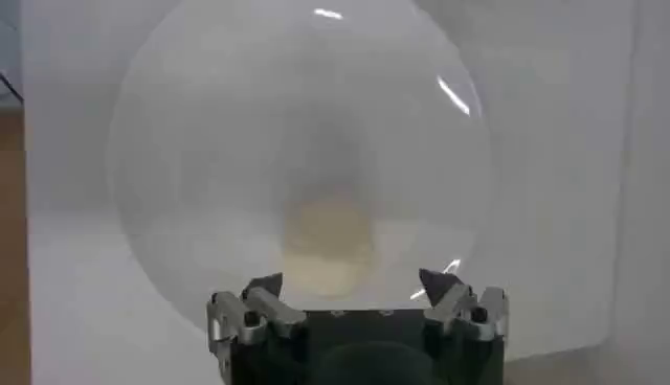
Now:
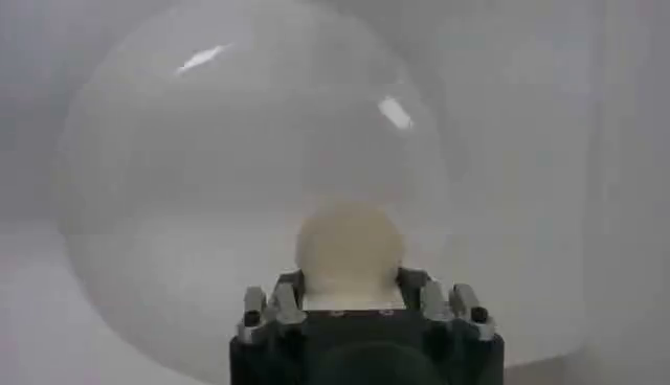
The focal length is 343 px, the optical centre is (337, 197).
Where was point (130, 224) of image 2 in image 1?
[179, 190]
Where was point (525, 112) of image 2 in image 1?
[561, 100]
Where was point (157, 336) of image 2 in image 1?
[201, 303]
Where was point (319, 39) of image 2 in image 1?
[370, 14]
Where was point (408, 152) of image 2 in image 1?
[450, 132]
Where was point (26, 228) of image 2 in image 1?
[78, 189]
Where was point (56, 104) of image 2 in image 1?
[111, 66]
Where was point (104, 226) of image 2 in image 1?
[154, 190]
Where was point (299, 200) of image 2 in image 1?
[343, 175]
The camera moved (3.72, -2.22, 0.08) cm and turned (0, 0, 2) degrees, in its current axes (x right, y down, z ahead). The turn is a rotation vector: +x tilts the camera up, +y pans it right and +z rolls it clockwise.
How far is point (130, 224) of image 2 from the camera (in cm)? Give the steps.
Match in image 1: (179, 190)
Lens distortion: small
With the camera's turn undone = (179, 190) rotated by (0, 0, -2) degrees = (179, 196)
Shift in x = 179 - 130 = 49 px
Pixels from centre = 179 - 337 = -158 px
Depth = (focal length · move right - pixels from centre · move ahead) / shift = (343 · 3.72 - (-158) · 0.08) / 49 = (1275.96 - (-12.64)) / 49 = 1288.6 / 49 = 26.3 cm
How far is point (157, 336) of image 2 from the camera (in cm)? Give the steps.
Match in image 1: (201, 303)
Lens distortion: small
With the camera's turn undone = (201, 303) rotated by (0, 0, -2) degrees = (205, 308)
Shift in x = 205 - 157 = 48 px
Pixels from centre = 205 - 337 = -132 px
Depth = (focal length · move right - pixels from centre · move ahead) / shift = (343 · 3.72 - (-132) · 0.08) / 48 = (1275.96 - (-10.56)) / 48 = 1286.52 / 48 = 26.8 cm
